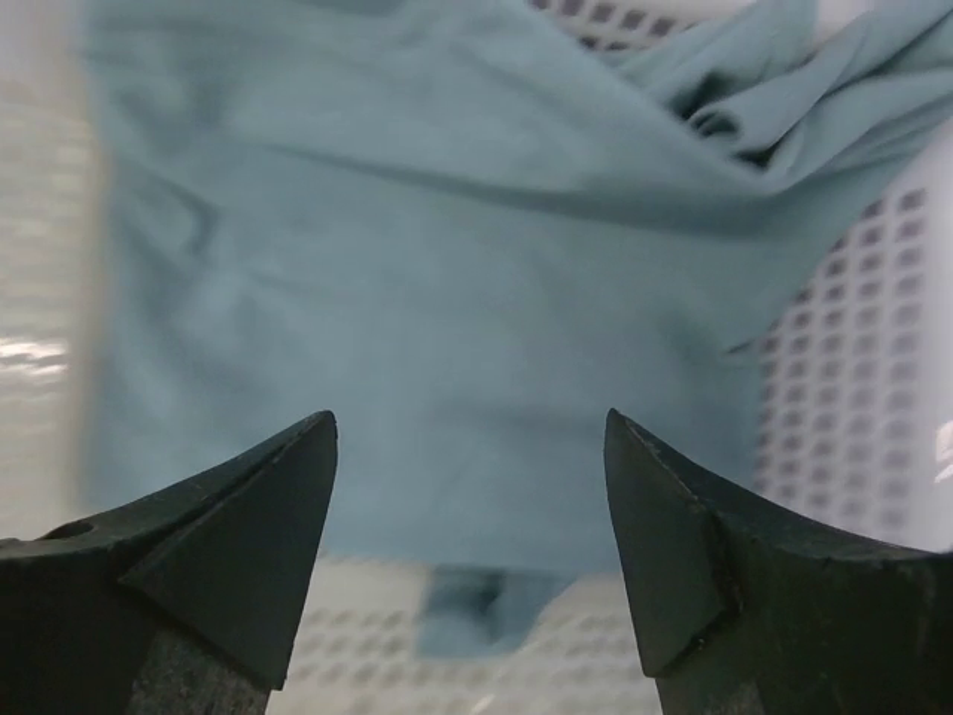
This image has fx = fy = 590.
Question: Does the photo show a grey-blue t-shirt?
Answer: yes

